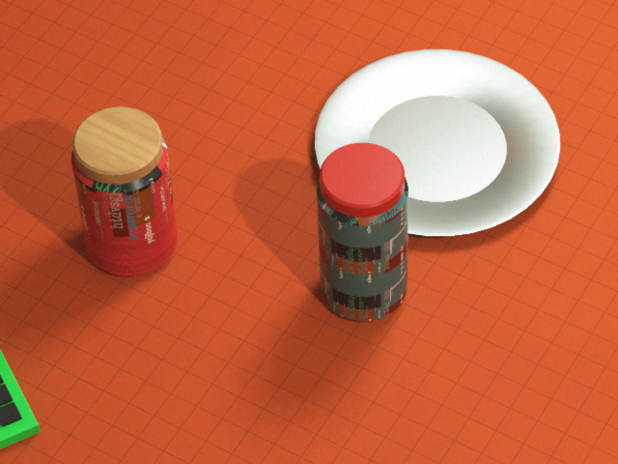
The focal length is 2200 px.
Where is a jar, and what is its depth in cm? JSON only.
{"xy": [125, 191], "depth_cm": 169.5}
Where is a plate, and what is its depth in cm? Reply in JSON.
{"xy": [449, 135], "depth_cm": 186.4}
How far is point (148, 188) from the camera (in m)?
1.704
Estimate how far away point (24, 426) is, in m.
1.683
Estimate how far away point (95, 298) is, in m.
1.774
